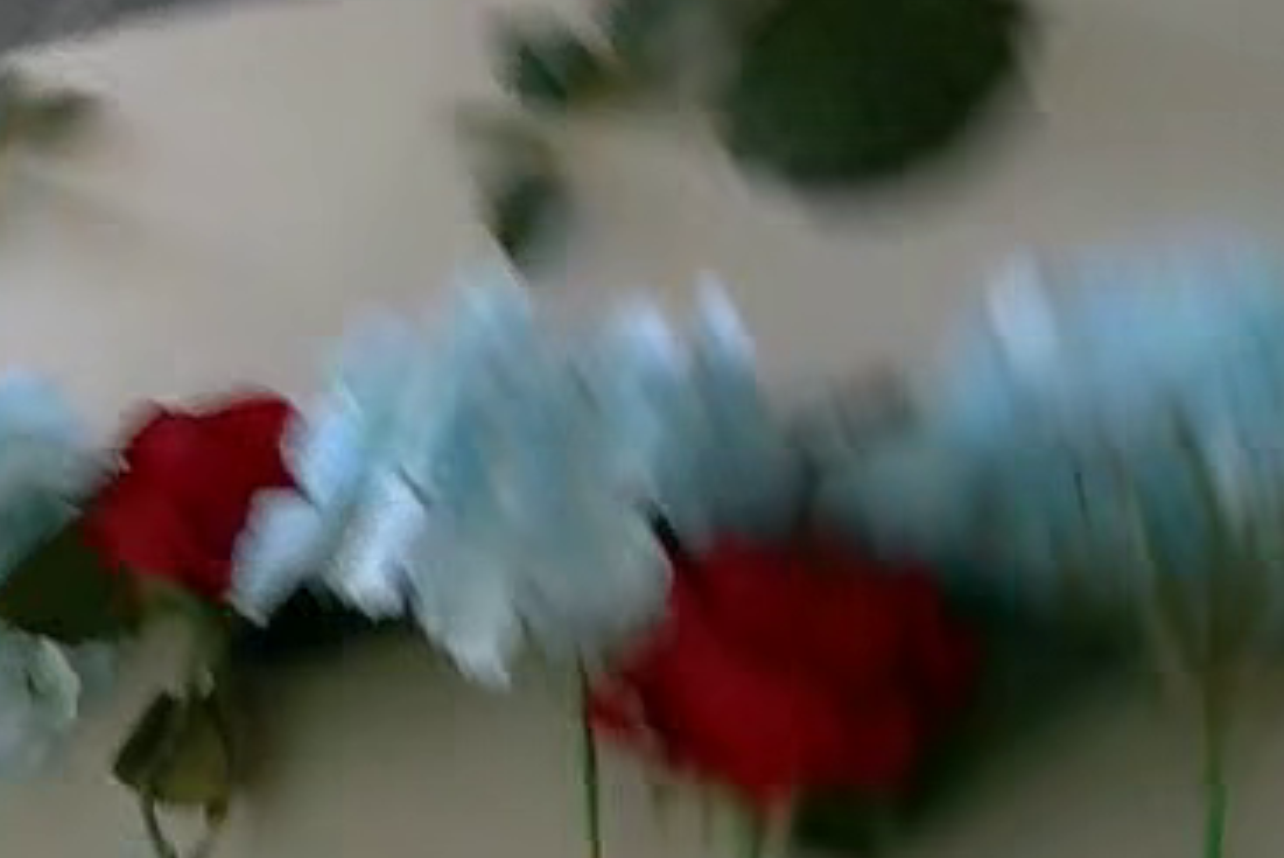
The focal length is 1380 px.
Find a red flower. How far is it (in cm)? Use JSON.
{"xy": [757, 674], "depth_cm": 30.9}
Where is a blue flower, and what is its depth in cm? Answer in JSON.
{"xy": [495, 471], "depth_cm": 32.4}
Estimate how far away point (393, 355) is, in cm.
36.2
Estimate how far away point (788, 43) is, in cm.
42.7
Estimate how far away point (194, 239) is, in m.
0.550
